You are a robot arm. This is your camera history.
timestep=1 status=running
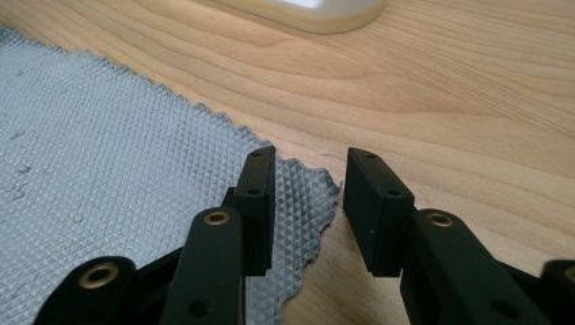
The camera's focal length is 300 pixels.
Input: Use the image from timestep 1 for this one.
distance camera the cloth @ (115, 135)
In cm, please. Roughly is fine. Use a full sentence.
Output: The range from the camera to the cloth @ (115, 135) is 14 cm.
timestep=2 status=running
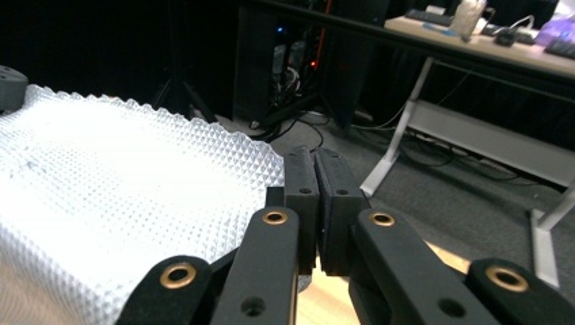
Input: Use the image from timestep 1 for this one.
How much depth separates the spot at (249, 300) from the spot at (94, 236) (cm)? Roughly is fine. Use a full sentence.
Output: Subtracting the depth of the spot at (249, 300) from that of the spot at (94, 236) gives 3 cm.
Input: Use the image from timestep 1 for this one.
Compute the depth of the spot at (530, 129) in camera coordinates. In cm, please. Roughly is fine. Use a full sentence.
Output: The estimated depth of the spot at (530, 129) from the camera is 12 cm.
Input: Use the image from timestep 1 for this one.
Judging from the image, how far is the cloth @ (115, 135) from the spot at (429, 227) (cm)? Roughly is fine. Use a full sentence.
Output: A string stretched from the cloth @ (115, 135) to the spot at (429, 227) would measure 13 cm.
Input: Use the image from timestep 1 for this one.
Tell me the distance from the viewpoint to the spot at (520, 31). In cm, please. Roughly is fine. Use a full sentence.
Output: Seen from the camera, the spot at (520, 31) lies at a depth of 15 cm.
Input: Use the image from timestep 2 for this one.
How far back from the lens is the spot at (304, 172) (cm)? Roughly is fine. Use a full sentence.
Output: The z-distance from the camera to the spot at (304, 172) is 9 cm.
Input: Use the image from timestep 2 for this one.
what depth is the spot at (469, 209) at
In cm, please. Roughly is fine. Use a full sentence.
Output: The estimated depth of the spot at (469, 209) from the camera is 141 cm.
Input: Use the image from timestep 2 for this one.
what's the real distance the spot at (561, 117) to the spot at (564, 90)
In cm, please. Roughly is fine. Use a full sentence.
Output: Going straight from the spot at (561, 117) to the spot at (564, 90) covers 102 cm.
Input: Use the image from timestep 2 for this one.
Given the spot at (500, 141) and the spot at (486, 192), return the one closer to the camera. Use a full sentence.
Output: Of the two, the spot at (500, 141) and the spot at (486, 192), the one nearest the camera is the spot at (500, 141).
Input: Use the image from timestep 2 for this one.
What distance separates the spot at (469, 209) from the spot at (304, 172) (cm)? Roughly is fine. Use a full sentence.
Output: The real-world distance between the spot at (469, 209) and the spot at (304, 172) is approximately 160 cm.
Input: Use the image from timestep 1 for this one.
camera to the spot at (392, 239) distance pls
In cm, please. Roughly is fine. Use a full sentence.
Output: From where the picture was taken, the spot at (392, 239) is about 7 cm away.
